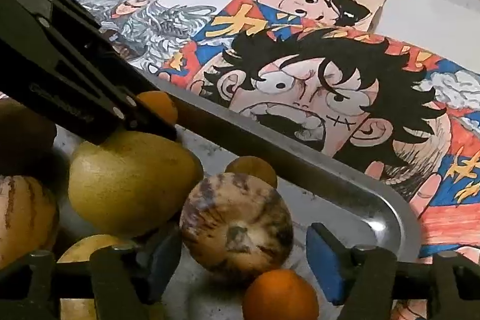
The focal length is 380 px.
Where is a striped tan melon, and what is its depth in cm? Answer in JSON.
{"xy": [236, 227], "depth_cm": 13.9}
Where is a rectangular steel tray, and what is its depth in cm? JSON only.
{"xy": [385, 212], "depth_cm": 19.2}
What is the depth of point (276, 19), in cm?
35.4
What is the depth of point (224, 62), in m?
0.31
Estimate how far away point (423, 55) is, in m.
0.30
